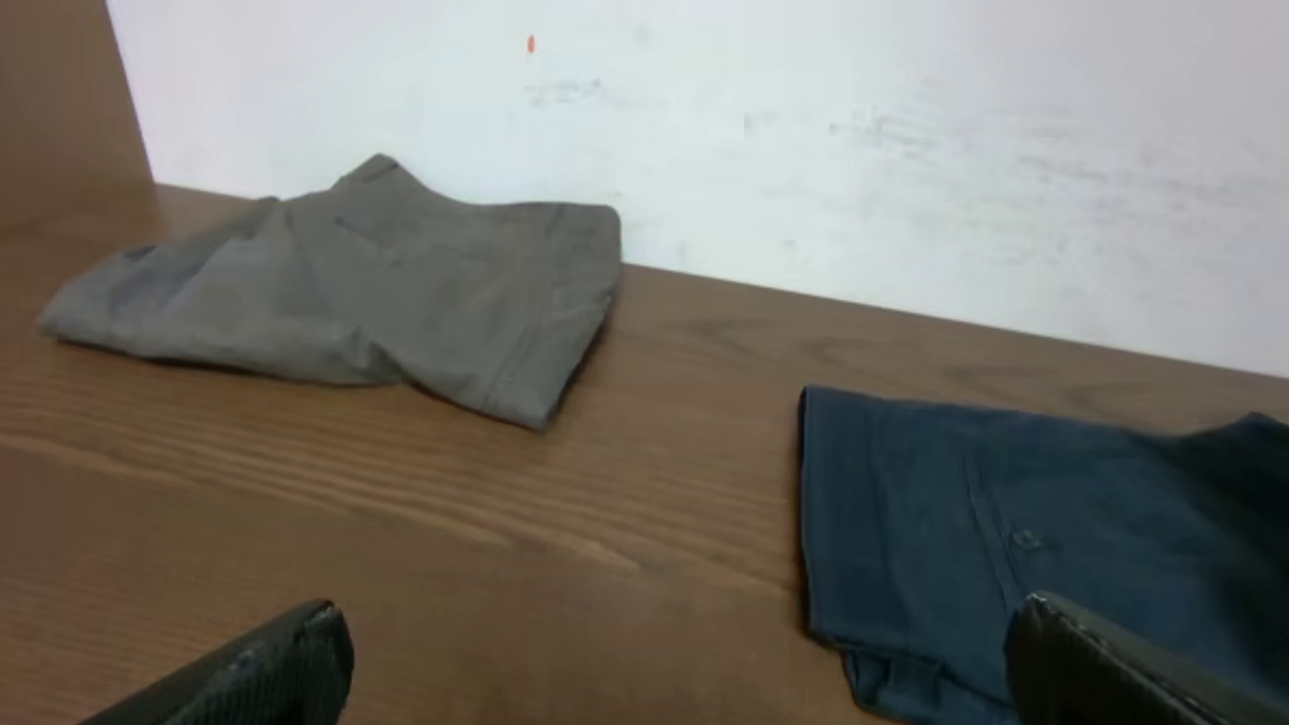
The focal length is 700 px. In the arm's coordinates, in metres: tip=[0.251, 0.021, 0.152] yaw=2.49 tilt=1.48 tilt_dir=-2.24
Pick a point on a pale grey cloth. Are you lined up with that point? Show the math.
Pale grey cloth: at (367, 282)
Going straight down, the gripper lands: below the picture
Offset right in the picture ≈ -0.189 m
Offset up in the picture ≈ 0.370 m
Picture right, in the arm's axes = (cos(yaw), sin(yaw)) = (cos(2.49), sin(2.49)) = (-0.795, 0.606)
Picture up, in the arm's axes = (-sin(yaw), cos(yaw)) = (-0.606, -0.795)
Move = offset right × picture right + offset up × picture up = -0.189 × (-0.795, 0.606) + 0.370 × (-0.606, -0.795) = (-0.074, -0.409) m
Goal = tip + move = (0.251, 0.021) + (-0.074, -0.409) = (0.177, -0.388) m
Length of the move = √((-0.074)² + (-0.409)²) = 0.416 m
Lined up (within 0.02 m)? 0.416 ≥ 0.02, so no
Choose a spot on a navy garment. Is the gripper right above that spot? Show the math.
Navy garment: at (972, 505)
Going straight down, the gripper lands: below the picture
Offset right in the picture ≈ 0.182 m
Offset up in the picture ≈ 0.220 m
Picture right, in the arm's axes = (cos(yaw), sin(yaw)) = (cos(2.49), sin(2.49)) = (-0.795, 0.606)
Picture up, in the arm's axes = (-sin(yaw), cos(yaw)) = (-0.606, -0.795)
Move = offset right × picture right + offset up × picture up = 0.182 × (-0.795, 0.606) + 0.220 × (-0.606, -0.795) = (-0.278, -0.065) m
Goal = tip + move = (0.251, 0.021) + (-0.278, -0.065) = (-0.027, -0.044) m
Length of the move = √((-0.278)² + (-0.065)²) = 0.285 m
Lined up (within 0.02 m)? 0.285 ≥ 0.02, so no
